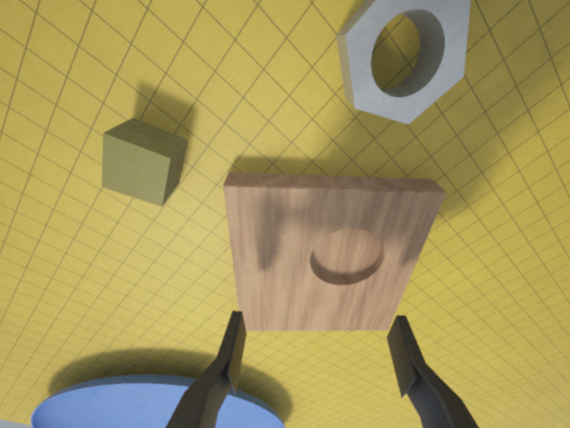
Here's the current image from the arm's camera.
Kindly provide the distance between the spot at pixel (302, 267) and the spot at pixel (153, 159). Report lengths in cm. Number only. 9
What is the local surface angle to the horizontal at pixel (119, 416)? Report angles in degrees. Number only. 0
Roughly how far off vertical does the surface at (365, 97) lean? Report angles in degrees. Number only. 90
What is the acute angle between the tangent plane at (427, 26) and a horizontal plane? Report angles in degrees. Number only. 90
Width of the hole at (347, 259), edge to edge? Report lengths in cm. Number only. 4
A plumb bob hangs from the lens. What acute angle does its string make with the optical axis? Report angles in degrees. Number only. 31
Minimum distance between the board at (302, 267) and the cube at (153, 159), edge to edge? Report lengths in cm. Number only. 2
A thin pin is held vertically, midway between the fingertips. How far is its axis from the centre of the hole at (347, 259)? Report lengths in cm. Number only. 2
